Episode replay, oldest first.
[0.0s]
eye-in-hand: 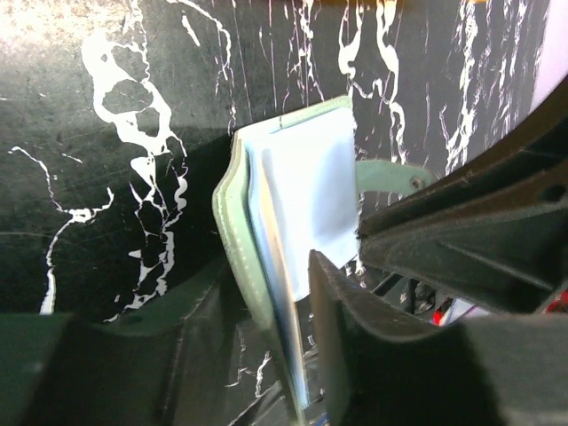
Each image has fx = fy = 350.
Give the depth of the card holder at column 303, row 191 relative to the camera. about 177mm
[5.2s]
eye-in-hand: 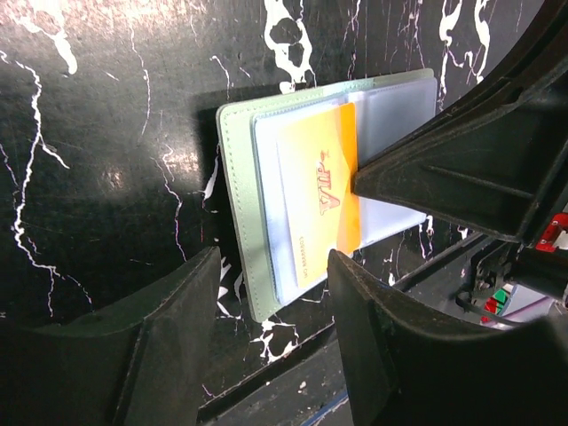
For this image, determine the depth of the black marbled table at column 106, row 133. about 125mm
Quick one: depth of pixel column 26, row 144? about 112mm
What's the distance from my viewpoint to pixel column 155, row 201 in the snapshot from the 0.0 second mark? about 135mm
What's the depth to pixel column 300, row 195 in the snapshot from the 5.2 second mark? about 167mm
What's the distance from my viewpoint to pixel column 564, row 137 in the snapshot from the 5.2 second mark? about 134mm
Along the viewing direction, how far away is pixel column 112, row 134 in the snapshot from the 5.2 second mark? about 126mm
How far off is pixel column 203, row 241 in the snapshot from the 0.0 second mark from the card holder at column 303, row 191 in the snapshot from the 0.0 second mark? about 56mm
